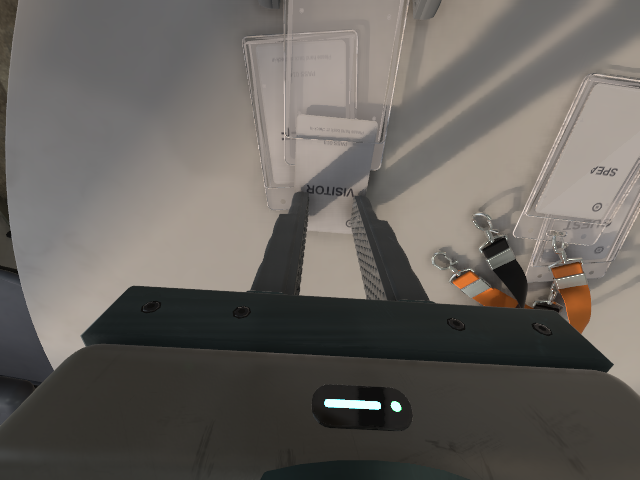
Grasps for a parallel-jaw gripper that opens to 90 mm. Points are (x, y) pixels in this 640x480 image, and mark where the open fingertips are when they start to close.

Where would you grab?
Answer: [[491, 295], [507, 218]]

